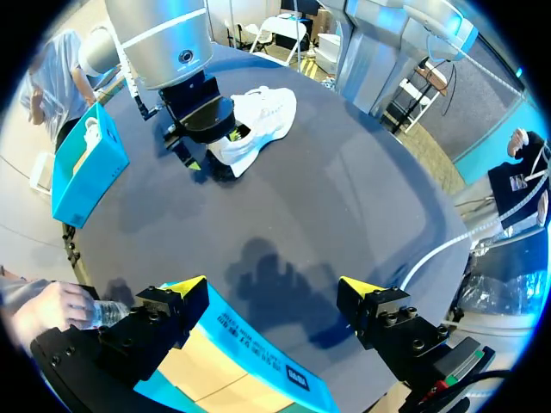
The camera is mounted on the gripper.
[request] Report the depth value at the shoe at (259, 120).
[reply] 12.9 inches.
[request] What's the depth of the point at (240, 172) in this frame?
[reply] 15.3 inches.
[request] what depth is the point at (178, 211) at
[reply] 14.5 inches.
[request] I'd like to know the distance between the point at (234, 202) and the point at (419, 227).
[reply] 18.7 inches.
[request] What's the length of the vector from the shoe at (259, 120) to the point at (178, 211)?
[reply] 10.3 inches.
